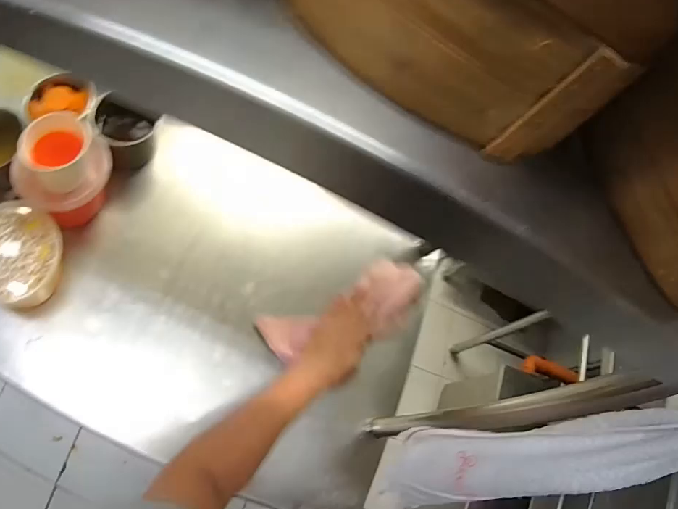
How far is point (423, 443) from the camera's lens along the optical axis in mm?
413

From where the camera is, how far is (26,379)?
48.9cm

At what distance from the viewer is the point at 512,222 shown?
0.499 feet

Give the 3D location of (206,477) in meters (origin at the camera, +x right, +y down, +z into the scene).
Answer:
(-0.119, 0.220, 0.381)

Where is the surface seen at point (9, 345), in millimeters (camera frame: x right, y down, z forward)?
(-459, 140, 496)

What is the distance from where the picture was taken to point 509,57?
11.6 centimetres

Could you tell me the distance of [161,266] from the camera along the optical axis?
629mm

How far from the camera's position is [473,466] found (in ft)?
1.174

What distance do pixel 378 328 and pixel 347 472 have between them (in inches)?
9.33

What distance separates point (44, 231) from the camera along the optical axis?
19.41 inches

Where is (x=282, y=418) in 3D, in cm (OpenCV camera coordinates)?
(-6.2, 19.7, 50.6)

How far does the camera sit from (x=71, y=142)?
1.578 feet

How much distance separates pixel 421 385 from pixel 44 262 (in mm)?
1455

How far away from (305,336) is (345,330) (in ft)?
0.202

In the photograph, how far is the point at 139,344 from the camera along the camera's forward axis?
572 millimetres

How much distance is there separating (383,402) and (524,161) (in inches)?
20.93
